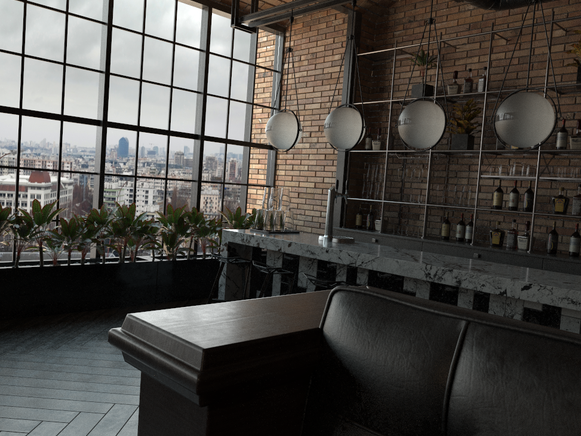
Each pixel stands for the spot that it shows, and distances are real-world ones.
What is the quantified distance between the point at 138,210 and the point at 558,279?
444 centimetres

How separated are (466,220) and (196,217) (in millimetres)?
2981

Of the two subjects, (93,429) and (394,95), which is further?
(394,95)

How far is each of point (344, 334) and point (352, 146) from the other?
12.5ft

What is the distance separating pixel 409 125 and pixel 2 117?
3.79 m

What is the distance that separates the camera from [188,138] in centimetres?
641

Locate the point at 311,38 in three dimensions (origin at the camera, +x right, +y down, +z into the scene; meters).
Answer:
(0.27, -2.32, 6.85)

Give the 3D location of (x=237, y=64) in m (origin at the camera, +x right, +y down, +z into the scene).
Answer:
(-0.68, -1.98, 6.82)

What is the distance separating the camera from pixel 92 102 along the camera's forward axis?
5.57m

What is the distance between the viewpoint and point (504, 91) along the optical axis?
5025 millimetres

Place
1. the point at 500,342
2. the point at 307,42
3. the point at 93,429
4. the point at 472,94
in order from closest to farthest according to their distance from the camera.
the point at 500,342 → the point at 93,429 → the point at 472,94 → the point at 307,42

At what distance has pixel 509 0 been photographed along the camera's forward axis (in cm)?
470

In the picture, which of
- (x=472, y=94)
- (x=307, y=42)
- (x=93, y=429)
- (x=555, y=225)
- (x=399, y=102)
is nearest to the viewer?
(x=93, y=429)

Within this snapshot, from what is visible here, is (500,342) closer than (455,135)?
Yes

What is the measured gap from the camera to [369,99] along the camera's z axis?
666 cm

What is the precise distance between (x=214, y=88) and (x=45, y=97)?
2046mm

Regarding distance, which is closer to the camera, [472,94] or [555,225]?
[555,225]

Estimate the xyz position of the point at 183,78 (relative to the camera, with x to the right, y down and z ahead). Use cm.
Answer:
(-127, -165, 628)

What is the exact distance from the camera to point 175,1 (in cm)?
612

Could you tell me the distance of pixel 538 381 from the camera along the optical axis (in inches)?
17.0

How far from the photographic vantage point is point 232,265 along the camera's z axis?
4928 mm

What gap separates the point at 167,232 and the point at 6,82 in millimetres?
2110

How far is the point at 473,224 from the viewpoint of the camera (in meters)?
5.23
